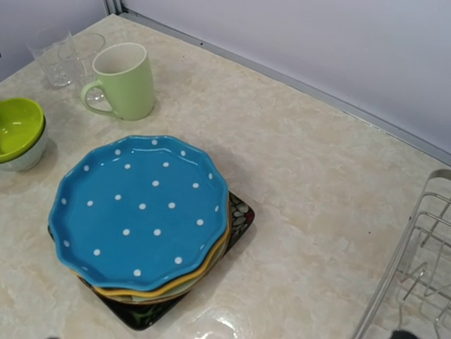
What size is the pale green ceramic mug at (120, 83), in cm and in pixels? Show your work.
Real size ≈ 11.6 cm
Opposite edges: (113, 116), (130, 43)
Size in pixels = √((130 − 113)² + (116 − 43)²) = 75 px
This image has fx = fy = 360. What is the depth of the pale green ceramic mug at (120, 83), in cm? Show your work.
Depth = focal length × real size / size in pixels = 360 × 11.6 / 75 = 55.7 cm
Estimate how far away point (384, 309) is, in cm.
35.5
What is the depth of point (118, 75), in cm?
47.7
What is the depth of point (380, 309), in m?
0.356
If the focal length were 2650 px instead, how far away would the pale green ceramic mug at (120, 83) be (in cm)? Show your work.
Depth = focal length × real size / size in pixels = 2650 × 11.6 / 75 = 409.9 cm
